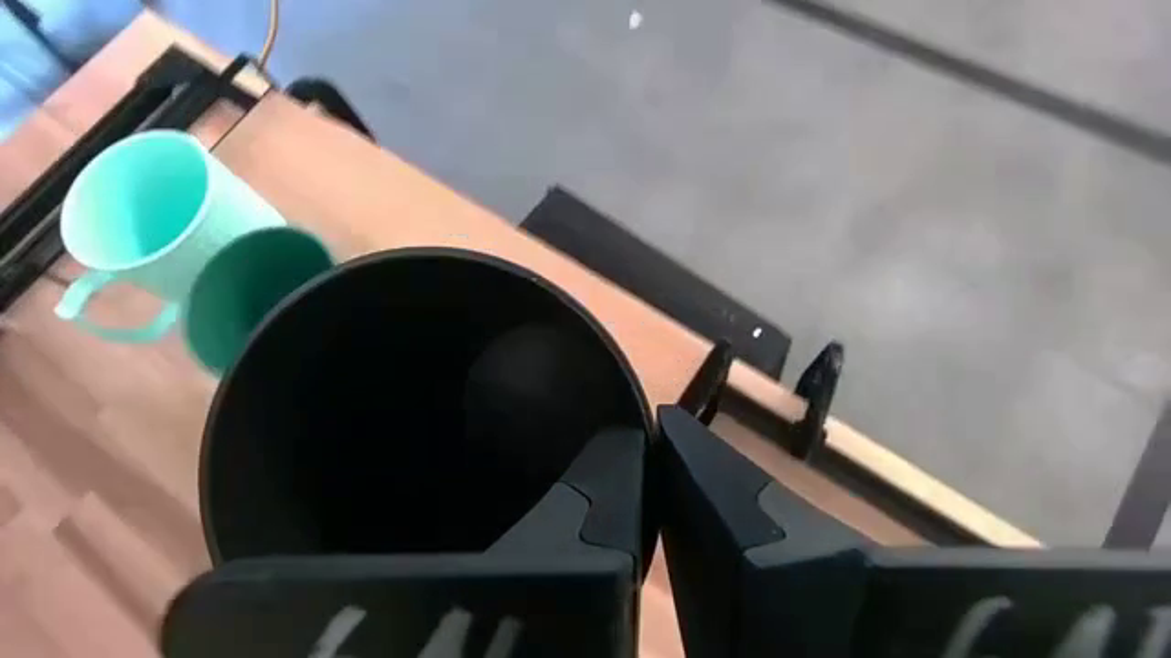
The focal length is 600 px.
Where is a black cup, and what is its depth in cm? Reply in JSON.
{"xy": [429, 381], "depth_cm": 14.2}
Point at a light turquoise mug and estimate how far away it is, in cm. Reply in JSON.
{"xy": [156, 209], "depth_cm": 36.1}
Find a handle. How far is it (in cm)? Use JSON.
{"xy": [96, 280], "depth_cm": 31.6}
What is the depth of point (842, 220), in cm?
145.5
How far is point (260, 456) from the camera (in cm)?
11.1
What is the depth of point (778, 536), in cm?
6.1
